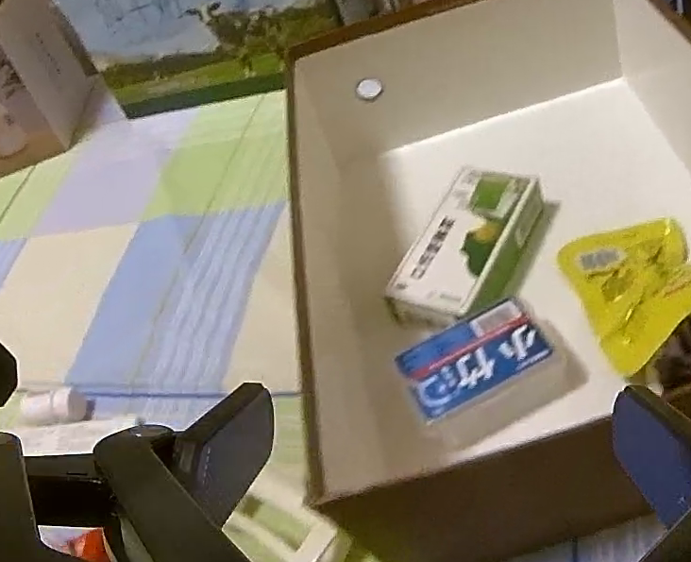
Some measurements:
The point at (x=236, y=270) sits 52.1 cm from the camera.
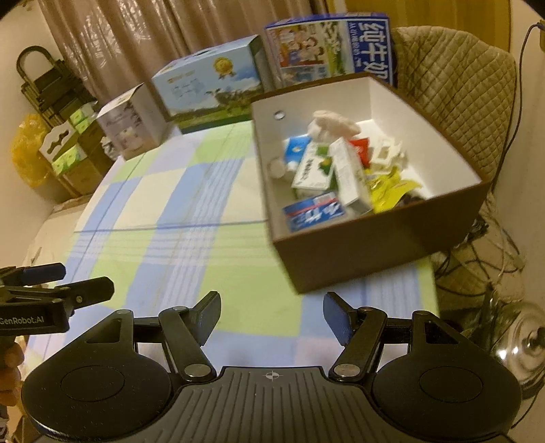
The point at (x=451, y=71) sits 41.1 cm from the camera.
